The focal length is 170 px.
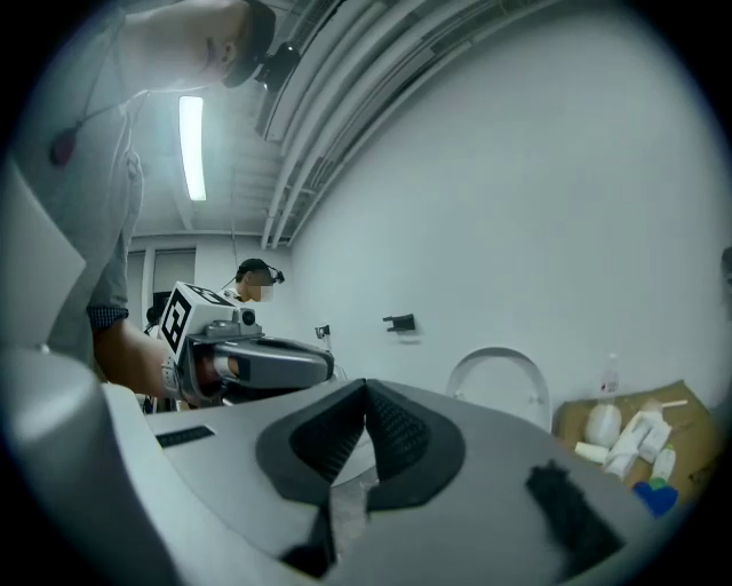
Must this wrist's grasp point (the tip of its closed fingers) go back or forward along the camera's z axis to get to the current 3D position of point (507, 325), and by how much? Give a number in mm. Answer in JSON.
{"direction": "forward", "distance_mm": 505}

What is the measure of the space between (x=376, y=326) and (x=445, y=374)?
1.898ft

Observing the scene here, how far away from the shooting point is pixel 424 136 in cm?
80.2

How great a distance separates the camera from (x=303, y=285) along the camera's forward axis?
2.37 m

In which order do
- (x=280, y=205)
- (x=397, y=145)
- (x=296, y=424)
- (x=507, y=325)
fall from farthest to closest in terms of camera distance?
(x=280, y=205)
(x=397, y=145)
(x=507, y=325)
(x=296, y=424)

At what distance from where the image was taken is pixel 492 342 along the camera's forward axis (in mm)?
661

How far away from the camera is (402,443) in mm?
66

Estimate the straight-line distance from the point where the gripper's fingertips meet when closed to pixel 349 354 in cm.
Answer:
156.3

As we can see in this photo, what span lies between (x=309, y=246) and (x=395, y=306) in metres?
1.59

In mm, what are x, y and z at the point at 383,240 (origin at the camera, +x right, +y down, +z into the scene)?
(92, -356, 1147)

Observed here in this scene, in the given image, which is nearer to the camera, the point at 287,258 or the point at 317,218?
the point at 317,218

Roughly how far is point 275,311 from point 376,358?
6.530ft

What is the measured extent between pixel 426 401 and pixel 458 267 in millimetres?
824

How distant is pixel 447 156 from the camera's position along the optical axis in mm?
728

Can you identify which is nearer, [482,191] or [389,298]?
[482,191]

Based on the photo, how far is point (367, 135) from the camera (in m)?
1.07

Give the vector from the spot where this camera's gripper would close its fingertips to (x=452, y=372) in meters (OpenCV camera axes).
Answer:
(0.295, 0.226, 0.434)

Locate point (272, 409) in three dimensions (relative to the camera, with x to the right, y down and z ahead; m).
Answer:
(-0.044, 0.052, 0.062)

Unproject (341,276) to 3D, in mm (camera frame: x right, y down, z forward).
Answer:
(-268, -154, 1582)

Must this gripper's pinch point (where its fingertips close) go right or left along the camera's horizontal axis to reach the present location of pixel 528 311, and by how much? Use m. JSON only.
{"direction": "right", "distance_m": 0.639}

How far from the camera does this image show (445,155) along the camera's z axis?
0.74 metres

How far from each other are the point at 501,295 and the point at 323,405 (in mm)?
806

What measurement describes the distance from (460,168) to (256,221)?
9.489 feet

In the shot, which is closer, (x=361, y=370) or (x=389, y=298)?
(x=389, y=298)

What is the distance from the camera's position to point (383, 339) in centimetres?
120.8

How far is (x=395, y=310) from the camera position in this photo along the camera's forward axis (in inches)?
43.68

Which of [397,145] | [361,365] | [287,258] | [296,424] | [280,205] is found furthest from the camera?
[287,258]
